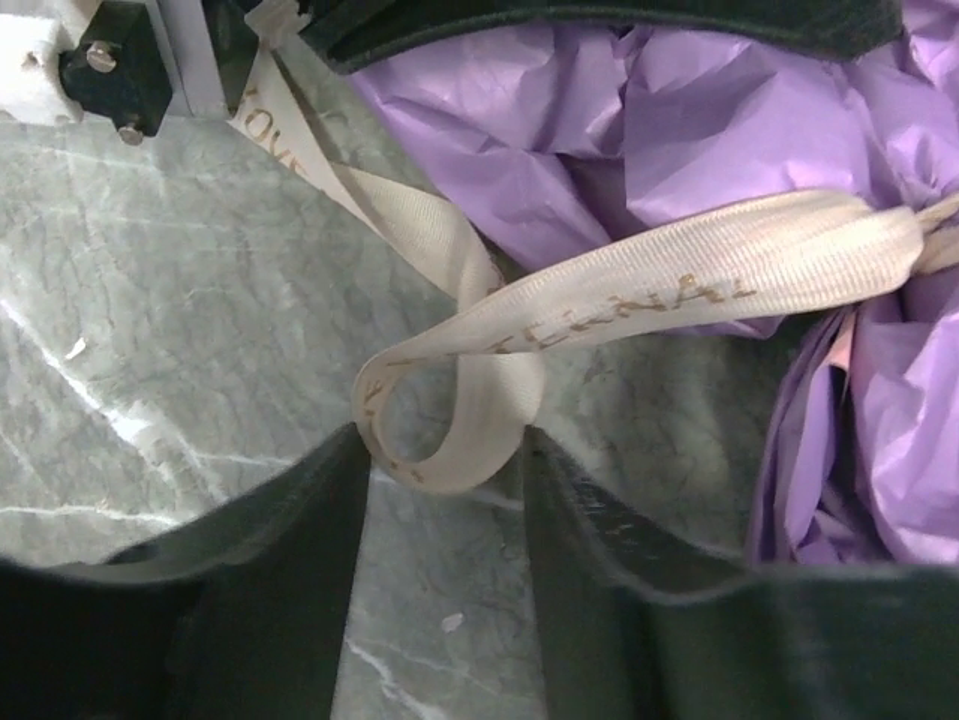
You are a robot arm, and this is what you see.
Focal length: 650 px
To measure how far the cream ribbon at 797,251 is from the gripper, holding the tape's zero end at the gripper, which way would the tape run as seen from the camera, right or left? right
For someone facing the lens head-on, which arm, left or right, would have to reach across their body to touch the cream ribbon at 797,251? right
